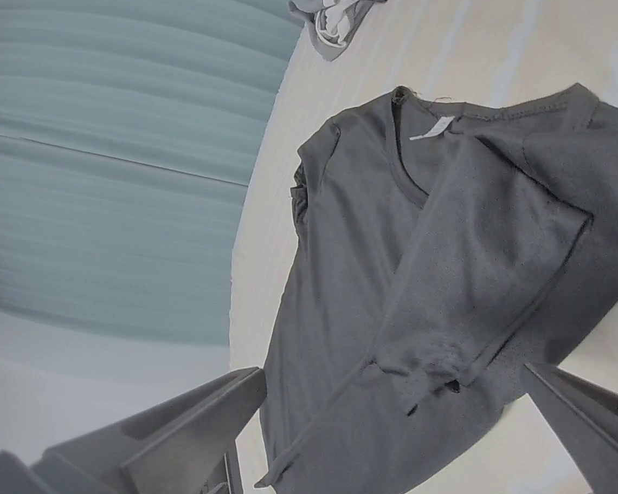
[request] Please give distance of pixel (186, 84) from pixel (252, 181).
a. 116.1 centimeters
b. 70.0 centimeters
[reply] b.
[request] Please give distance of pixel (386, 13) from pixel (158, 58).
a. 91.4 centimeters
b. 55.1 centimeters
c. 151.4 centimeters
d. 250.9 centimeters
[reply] c.
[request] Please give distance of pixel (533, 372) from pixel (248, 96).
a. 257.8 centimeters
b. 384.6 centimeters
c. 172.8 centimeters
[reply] c.
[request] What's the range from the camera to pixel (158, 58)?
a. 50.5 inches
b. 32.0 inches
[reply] a.
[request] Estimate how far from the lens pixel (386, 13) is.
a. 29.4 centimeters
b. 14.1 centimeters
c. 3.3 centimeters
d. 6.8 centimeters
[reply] a.
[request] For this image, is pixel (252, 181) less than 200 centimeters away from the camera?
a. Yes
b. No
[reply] a.
